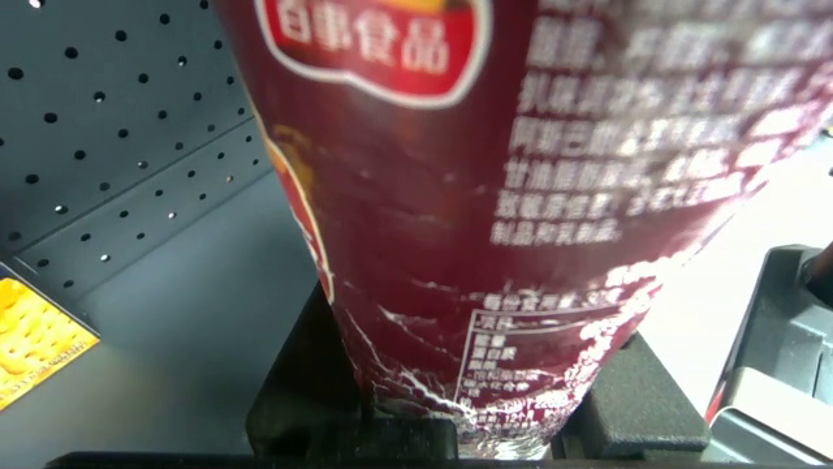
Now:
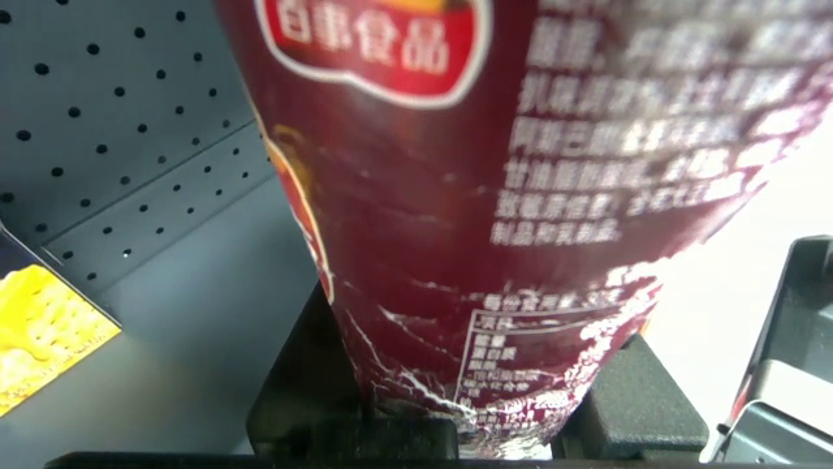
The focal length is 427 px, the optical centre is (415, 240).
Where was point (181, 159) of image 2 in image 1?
[164, 164]
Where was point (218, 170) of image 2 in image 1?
[202, 174]
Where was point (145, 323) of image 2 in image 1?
[125, 332]
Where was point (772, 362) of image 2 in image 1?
[745, 370]
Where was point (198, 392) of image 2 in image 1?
[180, 405]
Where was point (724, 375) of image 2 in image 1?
[699, 382]
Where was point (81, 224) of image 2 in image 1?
[57, 232]
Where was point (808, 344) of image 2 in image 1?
[780, 352]
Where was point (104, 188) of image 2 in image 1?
[82, 195]
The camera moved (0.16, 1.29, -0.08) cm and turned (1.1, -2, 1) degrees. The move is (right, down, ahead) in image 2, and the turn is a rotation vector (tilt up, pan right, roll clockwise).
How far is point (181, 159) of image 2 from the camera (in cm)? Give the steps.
Match in image 1: (164, 164)
Lens distortion: small
Corrected for the turn = (164, 164) rotated by (-1.1, 2, -1) degrees = (183, 178)
Disparity in y = 178 - 159 = 19 px
Pixels from centre = 178 - 240 = -62 px
Depth = (focal length * move down - pixels from centre * move ahead) / disparity = (427 * 1.29 - (-62) * (-0.08)) / 19 = (550.83 - 4.96) / 19 = 545.87 / 19 = 28.7 cm
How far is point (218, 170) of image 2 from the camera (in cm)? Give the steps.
Match in image 1: (202, 174)
Lens distortion: small
Corrected for the turn = (202, 174) rotated by (-1.1, 2, -1) degrees = (220, 187)
Disparity in y = 187 - 170 = 17 px
Pixels from centre = 187 - 240 = -53 px
Depth = (focal length * move down - pixels from centre * move ahead) / disparity = (427 * 1.29 - (-53) * (-0.08)) / 17 = (550.83 - 4.24) / 17 = 546.59 / 17 = 32.2 cm
